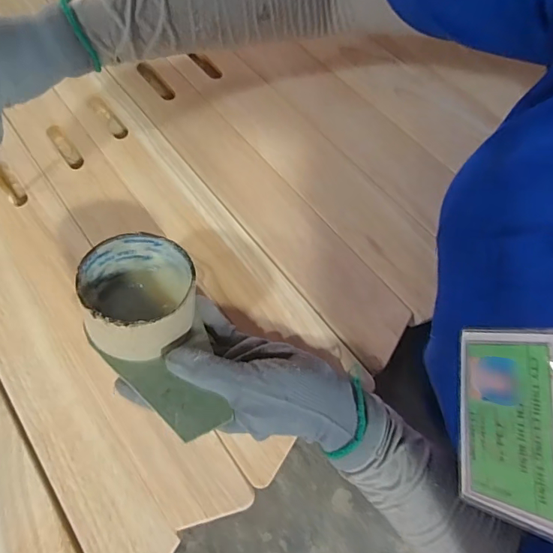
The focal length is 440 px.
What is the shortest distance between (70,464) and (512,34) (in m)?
0.415

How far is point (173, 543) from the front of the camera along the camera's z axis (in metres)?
0.316

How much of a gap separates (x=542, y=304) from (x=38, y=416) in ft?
1.134

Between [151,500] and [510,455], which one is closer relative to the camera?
[510,455]

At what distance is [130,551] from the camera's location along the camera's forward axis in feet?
1.022

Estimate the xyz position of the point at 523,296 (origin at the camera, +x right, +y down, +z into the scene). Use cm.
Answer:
(13.2, 1.1, 25.9)

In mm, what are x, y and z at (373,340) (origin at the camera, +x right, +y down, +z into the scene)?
(76, 51, 374)

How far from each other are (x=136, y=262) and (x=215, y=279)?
68mm

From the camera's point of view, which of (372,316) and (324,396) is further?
(372,316)

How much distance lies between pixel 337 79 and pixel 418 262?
0.201 m

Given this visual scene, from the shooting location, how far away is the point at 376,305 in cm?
38.4

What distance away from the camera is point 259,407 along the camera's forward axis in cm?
28.9

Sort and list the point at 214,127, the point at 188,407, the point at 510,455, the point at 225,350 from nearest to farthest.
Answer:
the point at 510,455 → the point at 188,407 → the point at 225,350 → the point at 214,127

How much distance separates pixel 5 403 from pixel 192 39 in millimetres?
314

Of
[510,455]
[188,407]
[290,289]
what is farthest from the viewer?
[290,289]

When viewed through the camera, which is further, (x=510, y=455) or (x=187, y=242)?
(x=187, y=242)

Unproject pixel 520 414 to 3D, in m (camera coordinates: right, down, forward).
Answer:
(0.126, 0.072, 0.253)

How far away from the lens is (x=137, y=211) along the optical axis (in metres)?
0.386

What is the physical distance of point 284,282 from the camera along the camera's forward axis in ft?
1.241

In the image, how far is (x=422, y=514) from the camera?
1.060ft

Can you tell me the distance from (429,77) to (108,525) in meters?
0.490

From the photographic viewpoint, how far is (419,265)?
1.303 ft

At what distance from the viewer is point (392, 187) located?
0.417m
